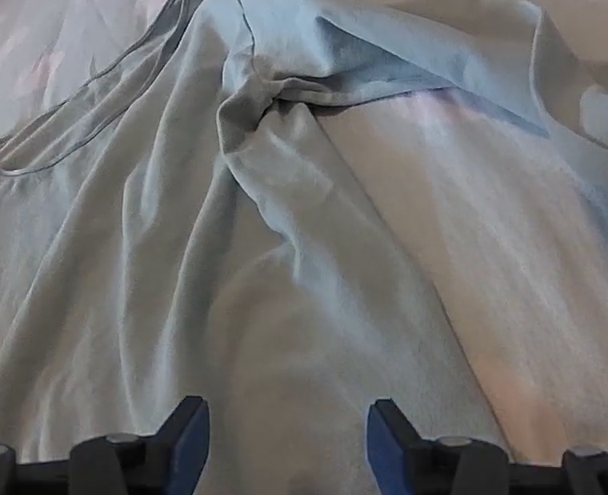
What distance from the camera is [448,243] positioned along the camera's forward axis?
22.2 centimetres

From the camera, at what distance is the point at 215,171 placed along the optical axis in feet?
0.994

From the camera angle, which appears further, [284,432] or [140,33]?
[140,33]

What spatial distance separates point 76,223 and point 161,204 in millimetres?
62

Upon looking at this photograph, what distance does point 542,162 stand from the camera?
0.739 ft

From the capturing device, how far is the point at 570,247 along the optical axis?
198mm

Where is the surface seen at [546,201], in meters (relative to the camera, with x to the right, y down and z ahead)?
(0.091, -0.018, 0.214)

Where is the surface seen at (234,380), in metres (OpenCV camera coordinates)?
(-0.027, 0.050, 0.224)

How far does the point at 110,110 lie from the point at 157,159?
0.111m

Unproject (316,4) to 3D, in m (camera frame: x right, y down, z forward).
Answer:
(0.007, -0.120, 0.281)

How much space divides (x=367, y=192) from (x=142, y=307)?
114 millimetres

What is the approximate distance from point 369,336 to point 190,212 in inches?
5.04

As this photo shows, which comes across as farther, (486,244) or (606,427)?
(486,244)

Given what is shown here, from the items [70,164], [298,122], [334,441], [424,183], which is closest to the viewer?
[334,441]

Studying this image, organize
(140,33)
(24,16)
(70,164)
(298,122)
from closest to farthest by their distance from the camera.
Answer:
(298,122), (70,164), (140,33), (24,16)

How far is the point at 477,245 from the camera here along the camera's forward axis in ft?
0.710

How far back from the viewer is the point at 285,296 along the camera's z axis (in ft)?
0.784

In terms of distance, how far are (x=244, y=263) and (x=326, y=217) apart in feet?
0.144

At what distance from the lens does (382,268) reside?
0.222m

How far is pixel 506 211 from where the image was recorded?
220 mm

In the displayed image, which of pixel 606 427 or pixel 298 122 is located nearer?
pixel 606 427

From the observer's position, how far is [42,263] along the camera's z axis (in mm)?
319

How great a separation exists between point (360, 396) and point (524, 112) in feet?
0.427
